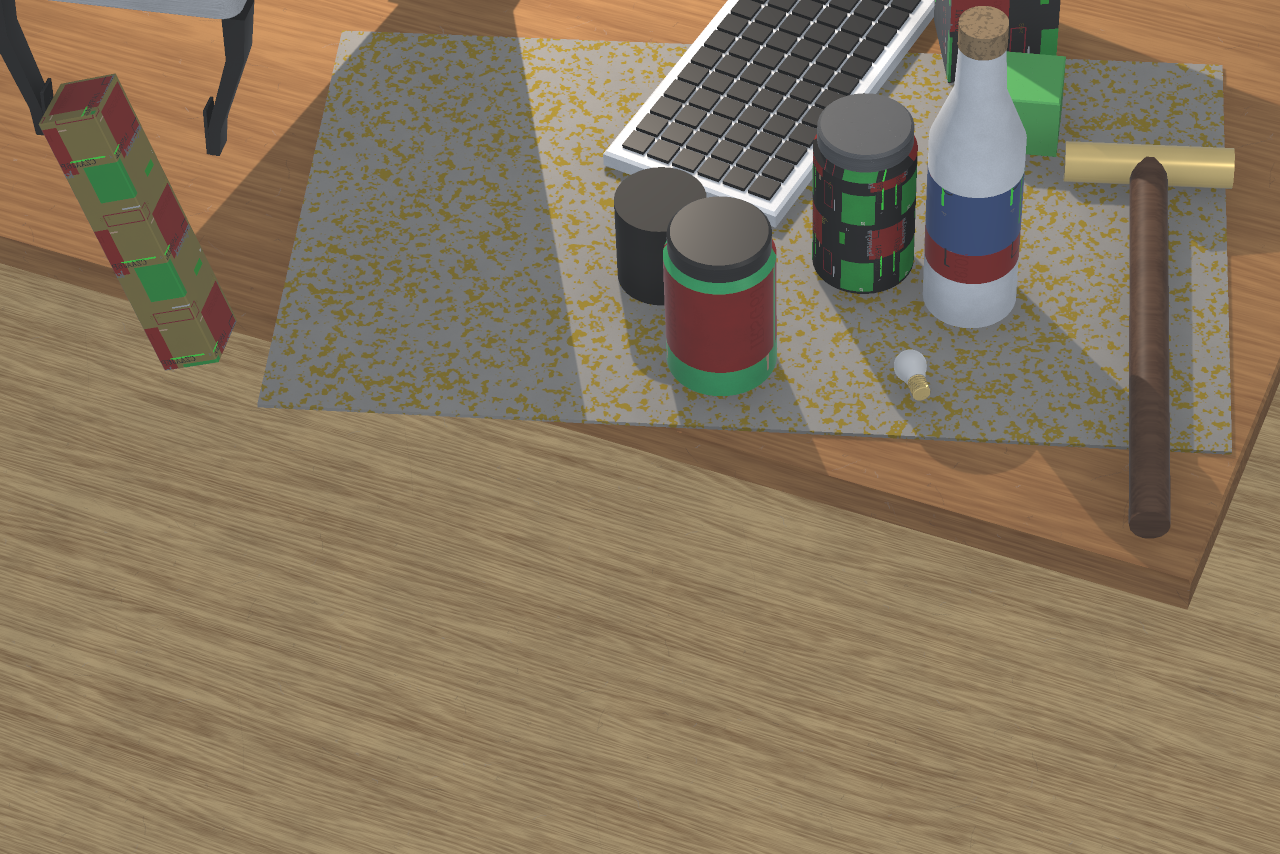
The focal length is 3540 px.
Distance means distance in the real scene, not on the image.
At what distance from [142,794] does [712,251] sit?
923mm

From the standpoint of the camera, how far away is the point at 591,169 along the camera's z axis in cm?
236.5

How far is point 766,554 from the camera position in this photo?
9.827 feet

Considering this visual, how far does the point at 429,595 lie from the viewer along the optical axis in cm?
297.7

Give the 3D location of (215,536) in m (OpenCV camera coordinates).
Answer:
(-0.364, 0.094, 3.028)

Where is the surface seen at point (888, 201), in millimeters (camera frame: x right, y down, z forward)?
(156, -141, 2213)

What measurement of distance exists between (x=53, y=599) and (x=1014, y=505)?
3.627 ft

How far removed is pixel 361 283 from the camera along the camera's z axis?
2299 millimetres

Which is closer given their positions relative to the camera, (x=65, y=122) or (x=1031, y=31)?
(x=65, y=122)

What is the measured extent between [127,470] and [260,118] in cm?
73.8

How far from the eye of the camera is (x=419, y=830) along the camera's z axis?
281.3 cm

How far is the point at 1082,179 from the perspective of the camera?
7.644 feet

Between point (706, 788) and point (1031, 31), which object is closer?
point (1031, 31)

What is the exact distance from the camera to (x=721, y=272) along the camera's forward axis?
2.14 metres

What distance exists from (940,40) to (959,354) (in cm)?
29.0

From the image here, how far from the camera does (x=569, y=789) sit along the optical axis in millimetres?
2835

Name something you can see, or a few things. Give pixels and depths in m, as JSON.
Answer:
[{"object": "jar", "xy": [864, 193], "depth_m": 2.204}, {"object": "box", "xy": [138, 221], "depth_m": 2.093}]

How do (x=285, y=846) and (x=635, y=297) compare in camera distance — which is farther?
(x=285, y=846)
